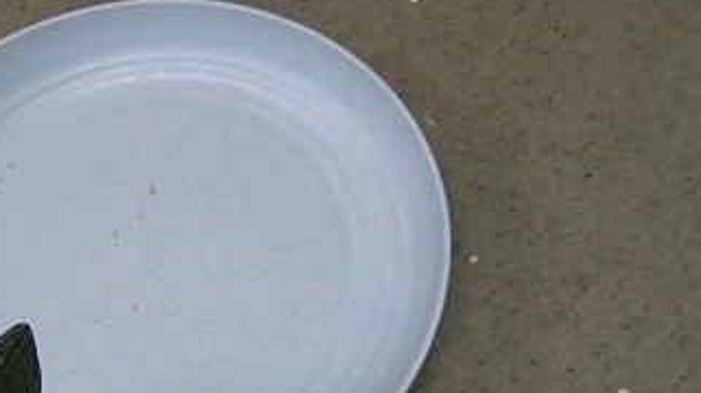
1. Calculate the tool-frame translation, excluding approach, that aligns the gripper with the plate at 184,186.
left: 57 mm, down: 119 mm
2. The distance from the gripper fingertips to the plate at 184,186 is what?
259 mm
